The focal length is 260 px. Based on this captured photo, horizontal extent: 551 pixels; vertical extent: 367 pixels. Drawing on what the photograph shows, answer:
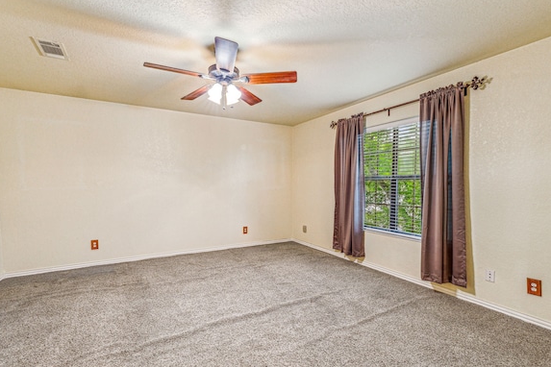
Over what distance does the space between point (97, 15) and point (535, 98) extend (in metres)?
3.41

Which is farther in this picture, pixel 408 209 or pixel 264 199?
pixel 264 199

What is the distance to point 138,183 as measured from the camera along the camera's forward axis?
3805mm

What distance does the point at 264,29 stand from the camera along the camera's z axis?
1895 millimetres

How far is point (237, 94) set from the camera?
2350 mm

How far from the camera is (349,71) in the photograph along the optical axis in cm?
267

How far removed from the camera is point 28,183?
10.3ft

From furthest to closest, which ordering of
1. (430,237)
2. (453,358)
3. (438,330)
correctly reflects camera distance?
(430,237) > (438,330) > (453,358)

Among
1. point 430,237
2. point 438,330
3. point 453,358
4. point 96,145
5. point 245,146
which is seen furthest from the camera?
point 245,146

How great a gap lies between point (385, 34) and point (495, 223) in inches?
76.2

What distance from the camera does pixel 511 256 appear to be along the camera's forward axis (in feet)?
7.58

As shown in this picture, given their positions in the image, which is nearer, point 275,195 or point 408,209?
point 408,209

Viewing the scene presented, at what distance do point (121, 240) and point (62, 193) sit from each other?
978 mm

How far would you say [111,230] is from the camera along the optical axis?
3.62 metres

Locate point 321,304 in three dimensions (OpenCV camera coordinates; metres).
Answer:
(0.43, 1.15, 2.48)

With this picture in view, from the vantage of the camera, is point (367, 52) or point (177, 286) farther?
point (177, 286)

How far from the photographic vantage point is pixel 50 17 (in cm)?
171

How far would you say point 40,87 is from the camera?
300 centimetres

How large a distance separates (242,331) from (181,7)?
7.71ft

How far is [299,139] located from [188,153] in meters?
2.08

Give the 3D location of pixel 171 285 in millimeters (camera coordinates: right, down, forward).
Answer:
(-1173, 1149, 2868)

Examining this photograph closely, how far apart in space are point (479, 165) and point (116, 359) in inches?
131

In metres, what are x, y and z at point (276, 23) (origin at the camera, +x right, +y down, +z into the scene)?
(0.00, -1.15, 1.83)
